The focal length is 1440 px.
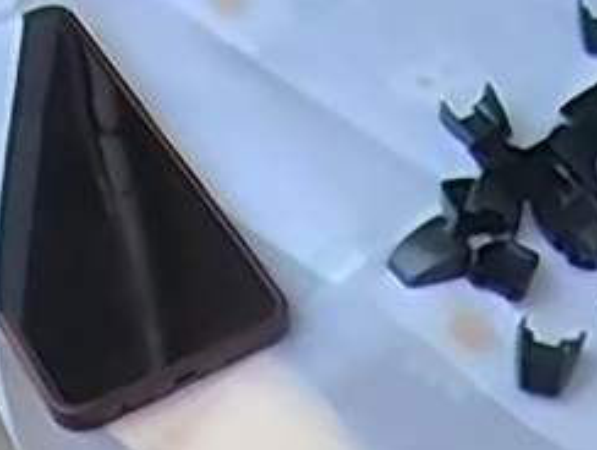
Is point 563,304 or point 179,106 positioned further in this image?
point 179,106

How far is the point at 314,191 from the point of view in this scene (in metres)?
0.47

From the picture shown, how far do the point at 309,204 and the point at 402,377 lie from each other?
7.2 centimetres

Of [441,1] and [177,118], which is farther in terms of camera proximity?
[441,1]

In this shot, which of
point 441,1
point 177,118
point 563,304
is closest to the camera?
point 563,304

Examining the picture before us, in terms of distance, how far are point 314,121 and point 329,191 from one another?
0.04m

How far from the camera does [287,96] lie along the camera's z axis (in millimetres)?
504

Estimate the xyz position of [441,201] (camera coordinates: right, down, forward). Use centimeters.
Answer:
(4.6, -0.7, 46.2)

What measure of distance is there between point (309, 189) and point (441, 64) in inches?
3.23

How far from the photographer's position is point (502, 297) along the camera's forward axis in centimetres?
44.2

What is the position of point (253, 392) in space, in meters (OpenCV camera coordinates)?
(-0.013, 0.049, 0.421)

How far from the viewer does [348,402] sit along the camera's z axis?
1.366 ft

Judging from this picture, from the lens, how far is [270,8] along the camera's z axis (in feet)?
1.75

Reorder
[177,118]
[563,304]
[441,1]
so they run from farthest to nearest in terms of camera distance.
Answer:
[441,1]
[177,118]
[563,304]

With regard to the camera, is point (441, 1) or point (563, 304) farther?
point (441, 1)

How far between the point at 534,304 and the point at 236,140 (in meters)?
0.12

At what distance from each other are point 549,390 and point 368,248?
0.238 feet

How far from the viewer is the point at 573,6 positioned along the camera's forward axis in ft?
1.76

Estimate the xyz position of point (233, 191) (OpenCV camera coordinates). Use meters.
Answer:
(-0.021, -0.011, 0.465)

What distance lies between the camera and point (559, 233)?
45.7cm

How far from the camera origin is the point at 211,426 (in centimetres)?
41.3

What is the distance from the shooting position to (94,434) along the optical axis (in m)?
0.41

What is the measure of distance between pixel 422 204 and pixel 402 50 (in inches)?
3.20
